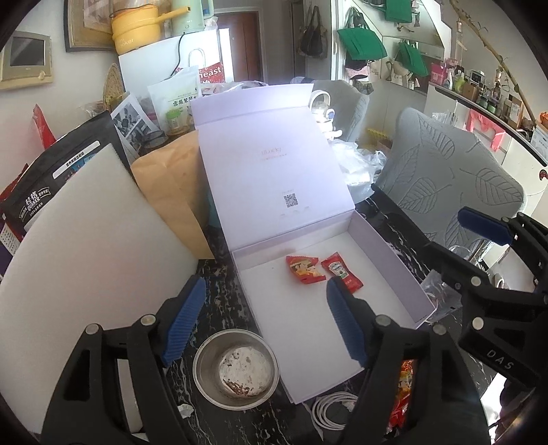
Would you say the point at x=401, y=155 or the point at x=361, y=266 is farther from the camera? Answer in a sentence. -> Between the point at x=361, y=266 and the point at x=401, y=155, the one that lies farther from the camera is the point at x=401, y=155.
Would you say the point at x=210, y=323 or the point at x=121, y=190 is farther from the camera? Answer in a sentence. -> Between the point at x=121, y=190 and the point at x=210, y=323, the one that lies farther from the camera is the point at x=210, y=323.
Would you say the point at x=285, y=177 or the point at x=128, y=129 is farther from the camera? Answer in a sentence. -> Between the point at x=128, y=129 and the point at x=285, y=177, the one that lies farther from the camera is the point at x=128, y=129.
